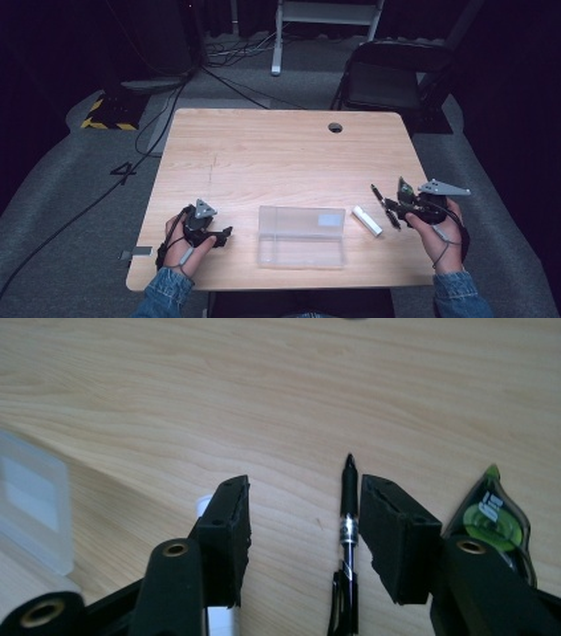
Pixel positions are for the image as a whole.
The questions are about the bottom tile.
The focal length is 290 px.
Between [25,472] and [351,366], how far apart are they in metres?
0.312

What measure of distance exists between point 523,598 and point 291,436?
20.1 centimetres

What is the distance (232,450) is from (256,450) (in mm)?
20

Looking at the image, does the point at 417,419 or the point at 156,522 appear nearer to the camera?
the point at 156,522

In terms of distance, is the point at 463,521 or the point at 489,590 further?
the point at 463,521

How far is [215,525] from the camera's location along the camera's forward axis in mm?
73

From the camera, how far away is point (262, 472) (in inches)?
8.76

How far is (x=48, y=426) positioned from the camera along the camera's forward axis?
0.902 feet

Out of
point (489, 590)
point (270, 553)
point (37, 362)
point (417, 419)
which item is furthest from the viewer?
point (37, 362)

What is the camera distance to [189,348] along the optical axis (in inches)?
13.32

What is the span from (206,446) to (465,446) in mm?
207

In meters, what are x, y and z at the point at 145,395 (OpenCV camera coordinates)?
(-0.138, -0.083, 0.292)

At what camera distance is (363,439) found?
23.5cm

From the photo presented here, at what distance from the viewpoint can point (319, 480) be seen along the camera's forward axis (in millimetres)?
214

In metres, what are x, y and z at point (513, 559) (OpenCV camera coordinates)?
(0.127, 0.045, 0.154)

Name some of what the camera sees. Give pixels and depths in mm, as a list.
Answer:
- black pen (347, 537): 180 mm

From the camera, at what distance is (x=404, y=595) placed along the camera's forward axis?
7.7 centimetres

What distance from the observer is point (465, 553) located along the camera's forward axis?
0.065 metres
